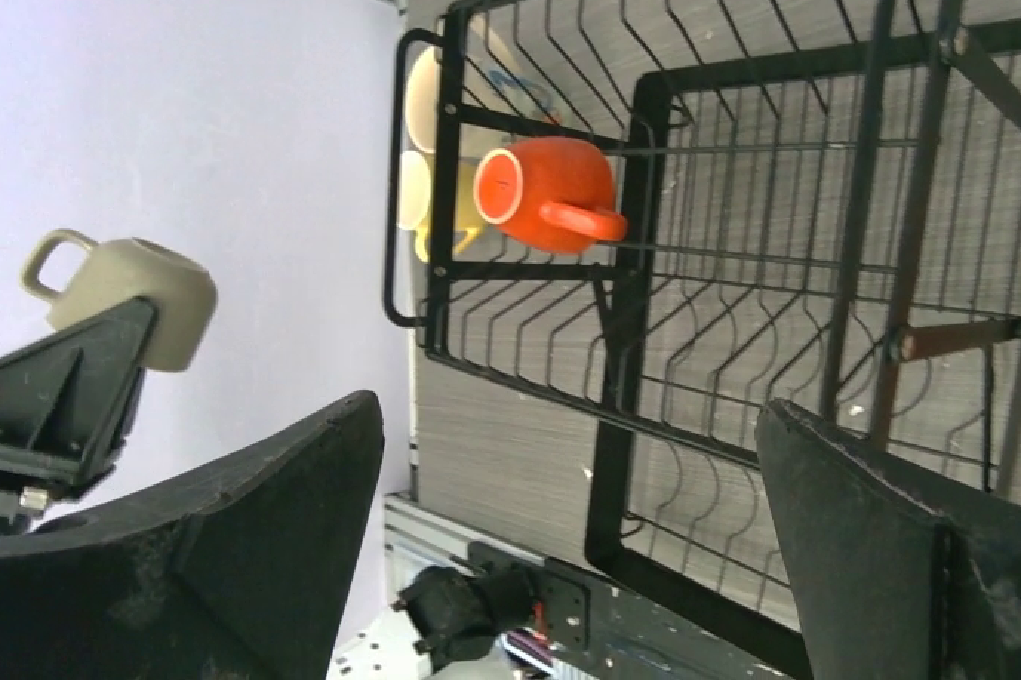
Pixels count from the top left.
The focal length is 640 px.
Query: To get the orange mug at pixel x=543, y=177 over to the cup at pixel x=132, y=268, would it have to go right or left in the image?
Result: left
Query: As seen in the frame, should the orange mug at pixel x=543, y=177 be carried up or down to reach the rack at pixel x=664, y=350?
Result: down
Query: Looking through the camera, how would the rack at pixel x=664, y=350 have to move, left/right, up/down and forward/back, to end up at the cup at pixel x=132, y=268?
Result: 29.3 centimetres left / 4.7 centimetres up / 23.1 centimetres back
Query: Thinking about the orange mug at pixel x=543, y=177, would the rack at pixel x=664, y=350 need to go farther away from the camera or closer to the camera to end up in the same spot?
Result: closer
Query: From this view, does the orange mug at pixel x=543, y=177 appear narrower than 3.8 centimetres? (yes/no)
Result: no
